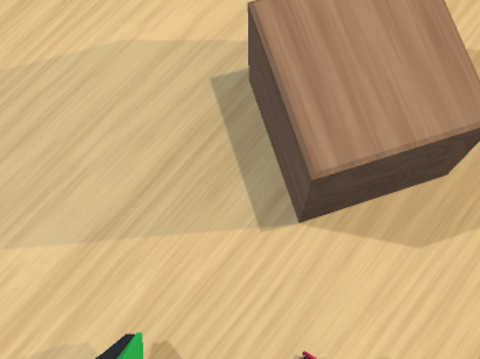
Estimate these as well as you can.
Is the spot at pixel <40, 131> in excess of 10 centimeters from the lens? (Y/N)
Y
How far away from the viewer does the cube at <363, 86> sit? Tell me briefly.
It's 13.8 centimeters away.
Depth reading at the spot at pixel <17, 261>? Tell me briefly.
Close to 17.2 centimeters.
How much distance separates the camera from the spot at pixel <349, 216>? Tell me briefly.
Somewhere near 17.4 centimeters.
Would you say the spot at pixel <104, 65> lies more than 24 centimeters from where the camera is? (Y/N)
N
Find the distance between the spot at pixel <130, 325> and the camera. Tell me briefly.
About 16.7 centimeters from the camera.
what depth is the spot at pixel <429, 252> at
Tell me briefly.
Roughly 17.0 centimeters.
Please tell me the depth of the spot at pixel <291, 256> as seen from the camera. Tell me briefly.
Roughly 17.1 centimeters from the viewpoint.
